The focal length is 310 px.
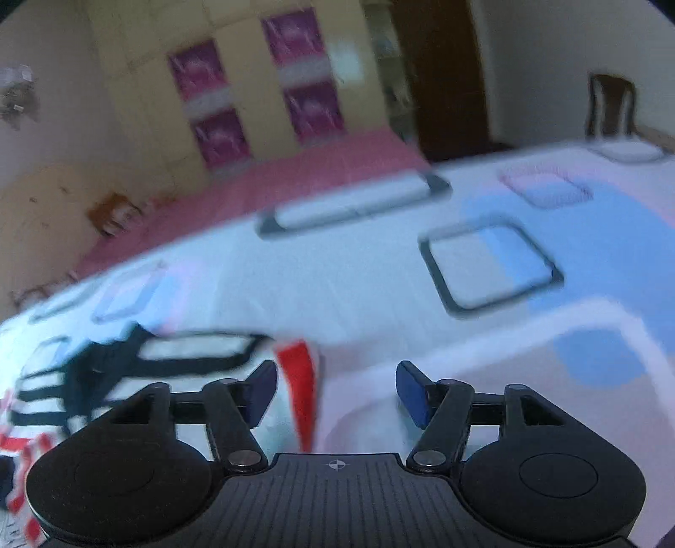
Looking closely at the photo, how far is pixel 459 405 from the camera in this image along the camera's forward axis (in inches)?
3.05

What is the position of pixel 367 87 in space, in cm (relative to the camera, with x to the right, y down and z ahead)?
(20.3, -142.6, 186.8)

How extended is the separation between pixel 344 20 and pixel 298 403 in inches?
91.60

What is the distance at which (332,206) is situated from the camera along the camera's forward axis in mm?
379

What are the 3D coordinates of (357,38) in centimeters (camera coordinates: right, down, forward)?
(13.1, -171.3, 163.4)

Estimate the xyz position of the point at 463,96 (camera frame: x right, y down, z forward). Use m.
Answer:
(1.102, -1.704, 2.218)

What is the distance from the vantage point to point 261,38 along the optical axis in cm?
155.2

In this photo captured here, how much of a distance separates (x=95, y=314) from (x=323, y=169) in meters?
1.113

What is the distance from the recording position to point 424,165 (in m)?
1.047

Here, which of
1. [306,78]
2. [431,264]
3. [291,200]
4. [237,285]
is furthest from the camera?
[306,78]

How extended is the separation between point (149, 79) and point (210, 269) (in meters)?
2.267

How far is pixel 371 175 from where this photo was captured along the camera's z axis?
1.061m

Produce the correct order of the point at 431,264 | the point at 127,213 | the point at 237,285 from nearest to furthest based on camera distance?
1. the point at 431,264
2. the point at 237,285
3. the point at 127,213

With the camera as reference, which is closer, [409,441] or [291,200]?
[409,441]

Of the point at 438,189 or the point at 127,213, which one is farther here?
the point at 127,213

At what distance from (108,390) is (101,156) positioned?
213.3 cm

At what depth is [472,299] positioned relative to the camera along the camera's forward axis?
0.203m

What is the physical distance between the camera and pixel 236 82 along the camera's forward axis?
172.7cm

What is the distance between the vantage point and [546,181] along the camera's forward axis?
11.99 inches

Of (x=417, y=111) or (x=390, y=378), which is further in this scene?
(x=417, y=111)

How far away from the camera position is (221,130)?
6.299ft

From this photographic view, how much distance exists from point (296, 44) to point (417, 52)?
1033 mm

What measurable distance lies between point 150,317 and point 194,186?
2.206m
